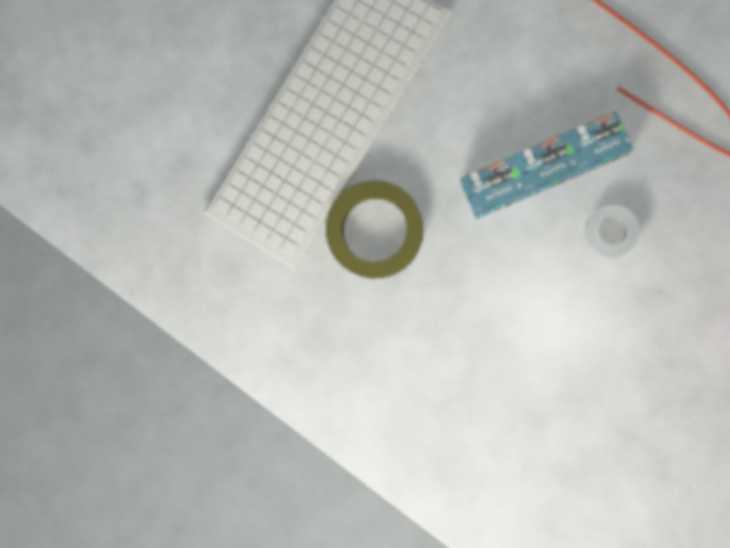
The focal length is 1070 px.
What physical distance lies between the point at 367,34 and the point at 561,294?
0.382m

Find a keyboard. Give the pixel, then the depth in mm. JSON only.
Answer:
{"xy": [328, 112], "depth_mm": 1278}

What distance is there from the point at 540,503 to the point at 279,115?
549mm

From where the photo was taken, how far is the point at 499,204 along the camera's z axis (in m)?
1.229

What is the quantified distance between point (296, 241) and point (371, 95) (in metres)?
0.195

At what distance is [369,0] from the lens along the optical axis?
127.8cm

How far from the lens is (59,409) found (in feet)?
6.807

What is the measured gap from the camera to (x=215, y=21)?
1312 mm

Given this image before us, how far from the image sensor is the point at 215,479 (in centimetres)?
203.9

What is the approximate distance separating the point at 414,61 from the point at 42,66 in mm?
464

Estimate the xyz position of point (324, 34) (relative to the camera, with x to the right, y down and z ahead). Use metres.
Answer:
(-0.048, -0.285, 1.281)

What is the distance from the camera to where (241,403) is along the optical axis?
204.2 cm

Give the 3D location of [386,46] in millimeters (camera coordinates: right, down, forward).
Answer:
(25, -269, 1273)

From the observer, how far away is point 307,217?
1.270m

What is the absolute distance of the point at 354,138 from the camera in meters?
1.271
